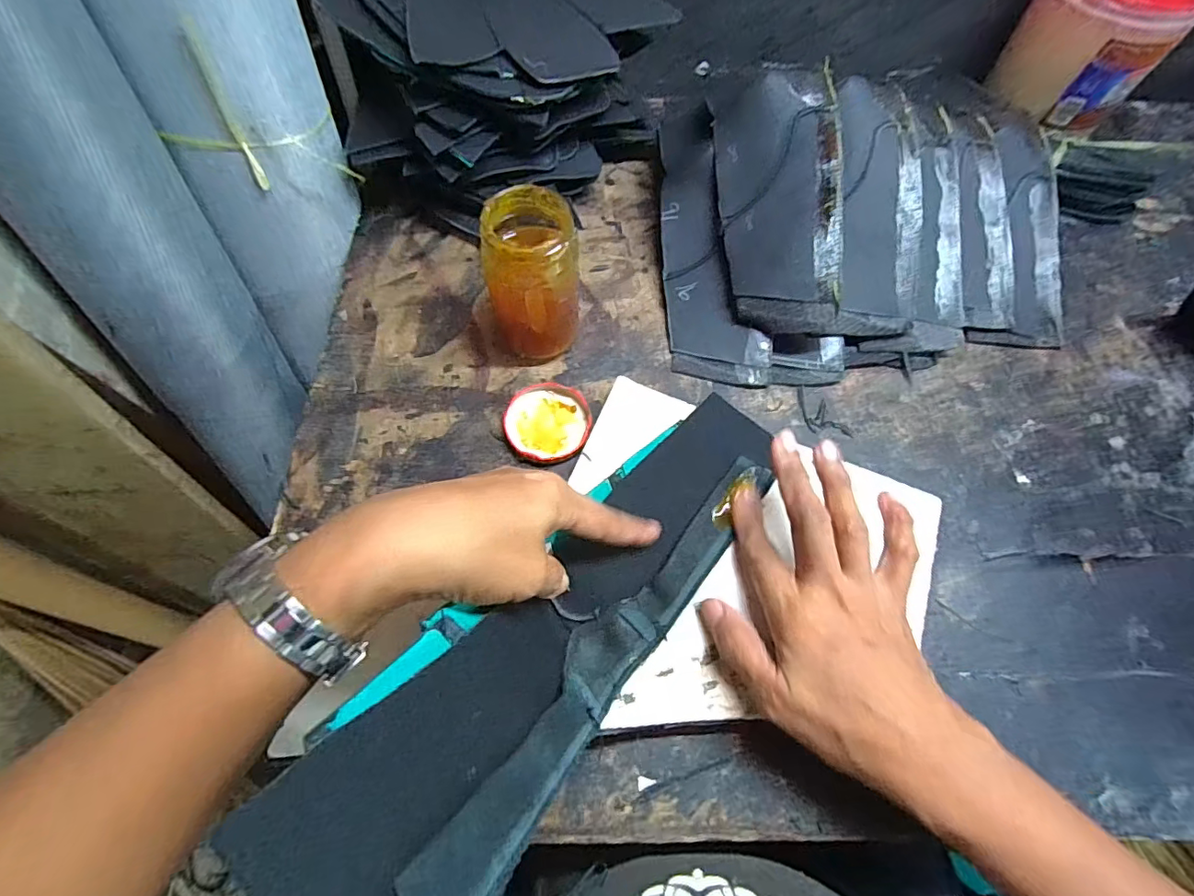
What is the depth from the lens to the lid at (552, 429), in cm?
37.1
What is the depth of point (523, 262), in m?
0.330
